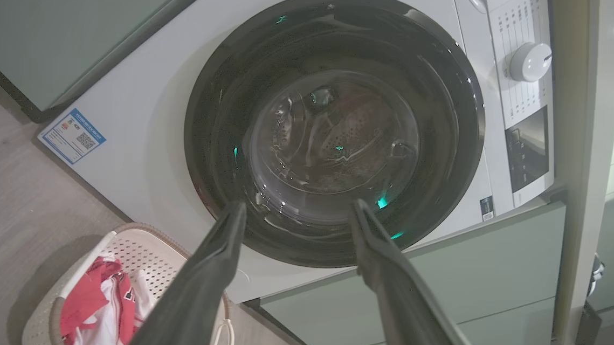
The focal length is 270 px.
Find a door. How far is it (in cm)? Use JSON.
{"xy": [219, 124], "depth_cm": 41.5}
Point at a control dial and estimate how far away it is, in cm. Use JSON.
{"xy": [528, 61], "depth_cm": 36.8}
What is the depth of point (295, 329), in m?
0.846
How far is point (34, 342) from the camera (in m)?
0.324
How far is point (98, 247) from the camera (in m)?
0.373
